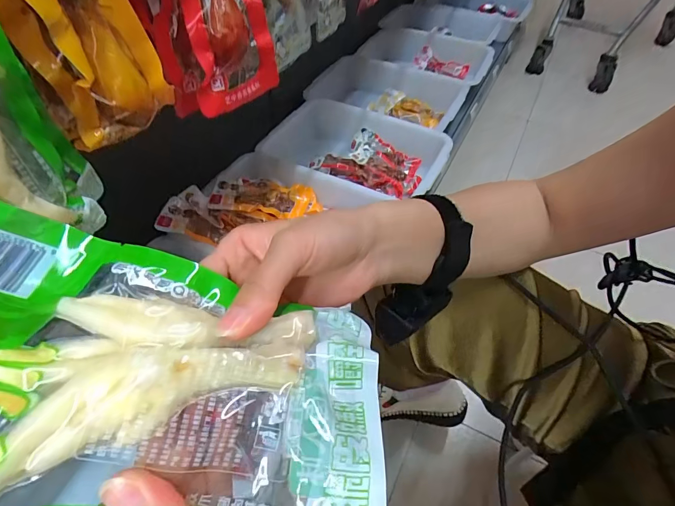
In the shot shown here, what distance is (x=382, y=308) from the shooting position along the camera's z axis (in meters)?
0.282

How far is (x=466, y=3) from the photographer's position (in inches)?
54.91

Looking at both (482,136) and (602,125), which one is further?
(602,125)

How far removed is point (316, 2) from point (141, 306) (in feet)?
1.821

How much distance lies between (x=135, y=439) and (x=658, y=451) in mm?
403

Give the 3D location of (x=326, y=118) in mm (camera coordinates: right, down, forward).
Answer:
(-26, -326, 913)

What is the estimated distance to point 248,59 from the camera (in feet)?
1.407

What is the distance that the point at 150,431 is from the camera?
0.144 metres

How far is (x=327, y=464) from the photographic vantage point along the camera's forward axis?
168mm

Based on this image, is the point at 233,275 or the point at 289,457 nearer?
the point at 289,457

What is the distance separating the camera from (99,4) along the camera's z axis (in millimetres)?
290

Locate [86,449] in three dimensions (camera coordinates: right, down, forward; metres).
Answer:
(-0.089, 0.070, 0.134)

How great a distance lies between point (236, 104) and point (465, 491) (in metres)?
0.699

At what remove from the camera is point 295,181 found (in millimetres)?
790

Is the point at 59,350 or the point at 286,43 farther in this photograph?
the point at 286,43

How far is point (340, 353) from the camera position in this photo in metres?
0.194

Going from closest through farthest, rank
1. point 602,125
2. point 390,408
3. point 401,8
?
point 390,408, point 401,8, point 602,125

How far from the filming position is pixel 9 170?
254 millimetres

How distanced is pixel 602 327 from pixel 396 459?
0.445 metres

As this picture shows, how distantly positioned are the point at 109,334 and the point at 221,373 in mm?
50

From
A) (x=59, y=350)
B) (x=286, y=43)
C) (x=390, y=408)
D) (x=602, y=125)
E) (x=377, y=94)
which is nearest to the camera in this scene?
(x=59, y=350)

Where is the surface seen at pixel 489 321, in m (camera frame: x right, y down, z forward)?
(0.141, 0.063, 0.350)

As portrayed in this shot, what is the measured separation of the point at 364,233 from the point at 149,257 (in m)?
0.119
